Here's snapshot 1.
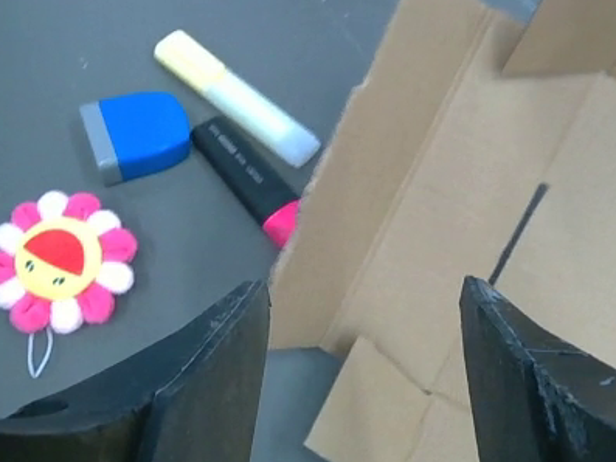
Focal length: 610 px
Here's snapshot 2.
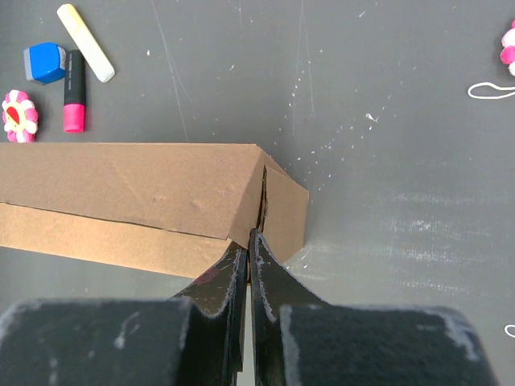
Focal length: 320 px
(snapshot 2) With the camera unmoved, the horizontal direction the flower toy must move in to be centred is right.
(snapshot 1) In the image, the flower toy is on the left.
